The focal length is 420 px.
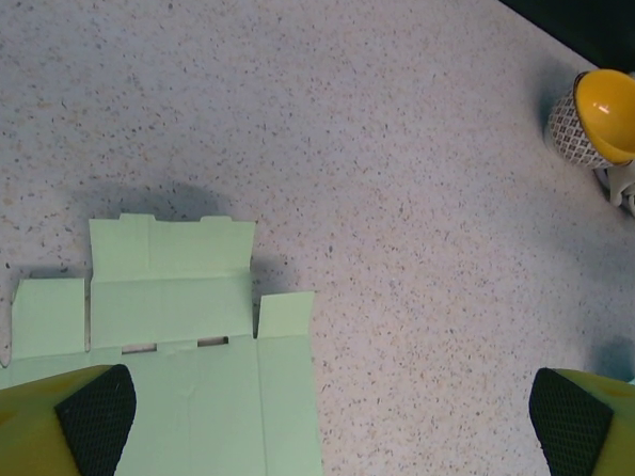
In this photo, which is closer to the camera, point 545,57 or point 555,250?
point 555,250

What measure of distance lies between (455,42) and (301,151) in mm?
266

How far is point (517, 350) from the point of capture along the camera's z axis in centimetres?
39.9

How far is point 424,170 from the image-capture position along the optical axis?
1.331 ft

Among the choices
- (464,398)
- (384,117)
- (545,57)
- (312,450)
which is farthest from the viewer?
(545,57)

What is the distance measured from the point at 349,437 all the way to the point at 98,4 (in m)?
0.370

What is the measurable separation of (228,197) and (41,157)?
122mm

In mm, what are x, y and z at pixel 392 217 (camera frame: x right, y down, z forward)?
(68, -19, 375)

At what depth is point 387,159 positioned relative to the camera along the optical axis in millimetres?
389

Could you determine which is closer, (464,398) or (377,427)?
(377,427)

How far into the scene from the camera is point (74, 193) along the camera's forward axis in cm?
26.9

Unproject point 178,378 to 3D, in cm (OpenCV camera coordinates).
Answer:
(-8.8, 9.0, 26.7)

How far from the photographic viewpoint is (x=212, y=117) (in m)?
0.324

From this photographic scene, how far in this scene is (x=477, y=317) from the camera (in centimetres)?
38.8

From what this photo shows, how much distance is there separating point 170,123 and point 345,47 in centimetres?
19.3

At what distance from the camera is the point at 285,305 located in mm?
274

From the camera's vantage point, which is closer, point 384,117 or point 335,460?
point 335,460

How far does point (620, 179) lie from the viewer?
1.591 ft

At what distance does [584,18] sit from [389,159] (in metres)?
0.404

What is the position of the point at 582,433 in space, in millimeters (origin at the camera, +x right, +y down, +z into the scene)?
(49, 36, 75)

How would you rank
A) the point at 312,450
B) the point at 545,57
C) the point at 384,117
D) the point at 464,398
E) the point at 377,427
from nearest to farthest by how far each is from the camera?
the point at 312,450 → the point at 377,427 → the point at 464,398 → the point at 384,117 → the point at 545,57

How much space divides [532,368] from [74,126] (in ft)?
1.455

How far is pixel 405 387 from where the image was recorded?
337mm
